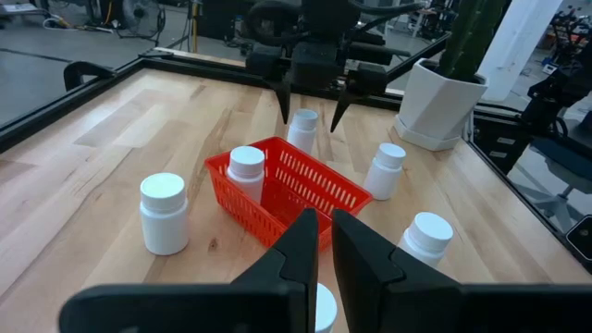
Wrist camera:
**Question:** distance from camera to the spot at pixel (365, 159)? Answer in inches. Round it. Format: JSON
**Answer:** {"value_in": 20}

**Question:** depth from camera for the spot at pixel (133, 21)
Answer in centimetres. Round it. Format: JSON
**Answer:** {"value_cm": 365}

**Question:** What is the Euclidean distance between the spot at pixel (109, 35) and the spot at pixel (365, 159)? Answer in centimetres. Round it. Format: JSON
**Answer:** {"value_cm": 438}

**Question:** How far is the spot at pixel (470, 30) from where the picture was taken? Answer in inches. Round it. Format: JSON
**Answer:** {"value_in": 19}

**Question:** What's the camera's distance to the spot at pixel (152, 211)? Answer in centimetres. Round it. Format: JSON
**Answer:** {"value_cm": 25}

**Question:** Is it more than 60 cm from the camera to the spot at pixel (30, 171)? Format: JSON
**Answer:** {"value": false}

